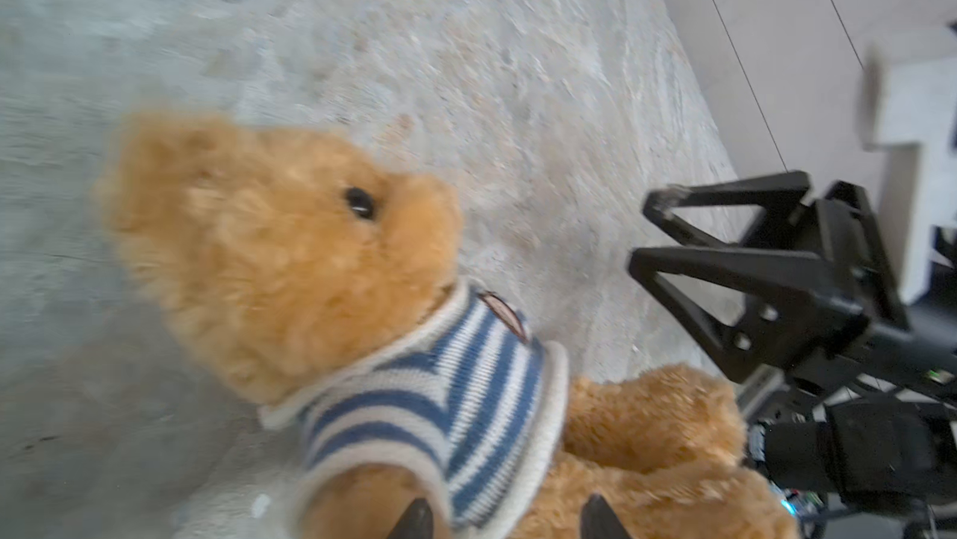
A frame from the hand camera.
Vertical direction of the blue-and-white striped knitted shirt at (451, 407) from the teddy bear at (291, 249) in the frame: down
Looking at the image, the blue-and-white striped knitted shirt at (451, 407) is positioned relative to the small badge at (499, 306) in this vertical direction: down.
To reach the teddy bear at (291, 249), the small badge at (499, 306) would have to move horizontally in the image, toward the left.
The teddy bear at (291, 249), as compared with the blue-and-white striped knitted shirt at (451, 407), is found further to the left in the image.
